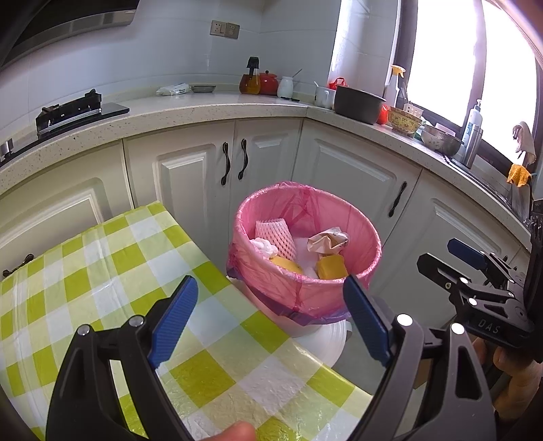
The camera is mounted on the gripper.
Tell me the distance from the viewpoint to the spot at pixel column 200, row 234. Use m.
about 0.634 metres
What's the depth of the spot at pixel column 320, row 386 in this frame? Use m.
about 0.190 metres
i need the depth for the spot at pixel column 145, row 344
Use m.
about 0.062 metres
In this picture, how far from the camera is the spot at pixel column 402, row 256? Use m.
about 0.617 metres
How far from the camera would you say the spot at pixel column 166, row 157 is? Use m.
about 0.421 metres
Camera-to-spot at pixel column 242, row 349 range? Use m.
about 0.221 metres
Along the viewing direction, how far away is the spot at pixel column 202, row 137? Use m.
about 0.462 metres
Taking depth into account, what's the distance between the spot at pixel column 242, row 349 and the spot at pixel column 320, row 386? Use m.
about 0.107 metres
